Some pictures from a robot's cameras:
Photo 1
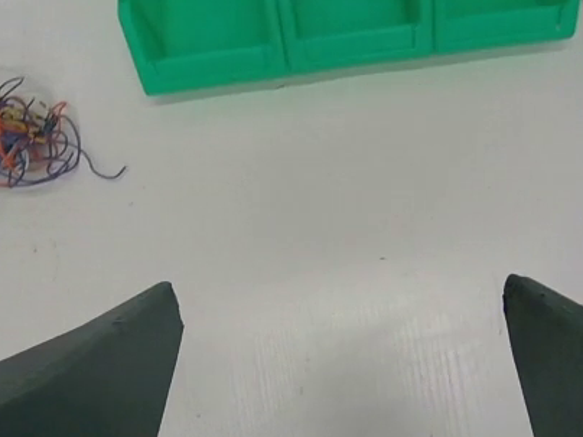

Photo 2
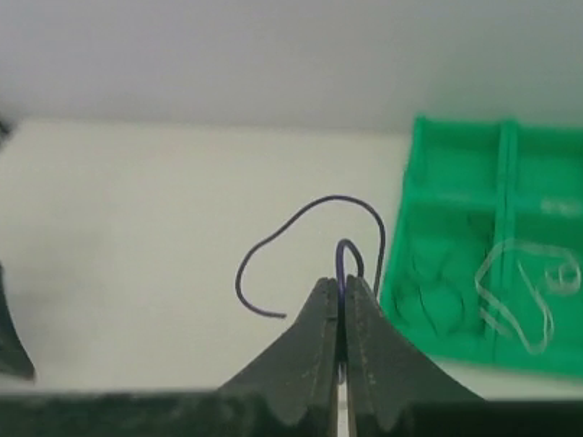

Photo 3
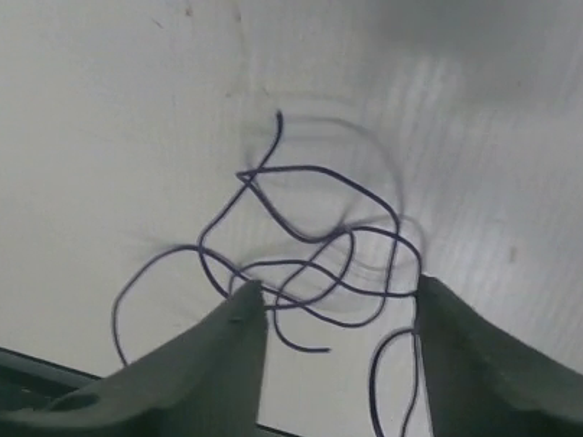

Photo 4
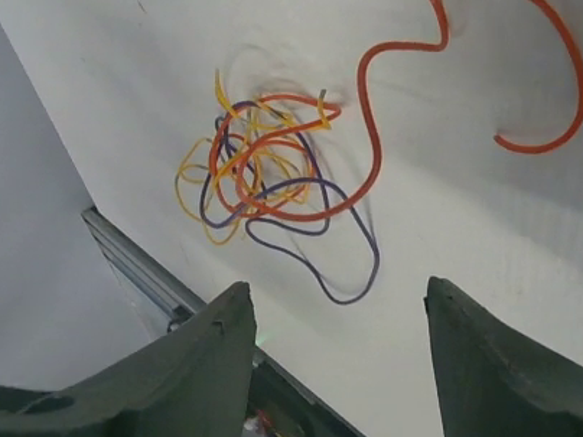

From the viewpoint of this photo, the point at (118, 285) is 80 cm away.
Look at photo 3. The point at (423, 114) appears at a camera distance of 18 cm.
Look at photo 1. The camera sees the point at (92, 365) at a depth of 10 cm.
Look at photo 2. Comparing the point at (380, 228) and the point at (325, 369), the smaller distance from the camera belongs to the point at (325, 369).
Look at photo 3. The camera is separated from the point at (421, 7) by 16 cm.
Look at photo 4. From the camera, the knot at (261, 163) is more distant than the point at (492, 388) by 18 cm.
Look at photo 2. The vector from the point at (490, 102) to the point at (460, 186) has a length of 12 cm.
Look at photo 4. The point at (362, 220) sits 23 cm from the camera.
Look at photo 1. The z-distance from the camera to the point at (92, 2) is 53 cm.
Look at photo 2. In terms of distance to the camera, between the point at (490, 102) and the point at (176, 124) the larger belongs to the point at (176, 124).
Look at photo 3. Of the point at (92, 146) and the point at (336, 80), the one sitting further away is the point at (92, 146).
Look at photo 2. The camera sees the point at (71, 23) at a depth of 84 cm.
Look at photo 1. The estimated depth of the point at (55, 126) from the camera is 50 cm.
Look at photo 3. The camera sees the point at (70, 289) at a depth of 30 cm.
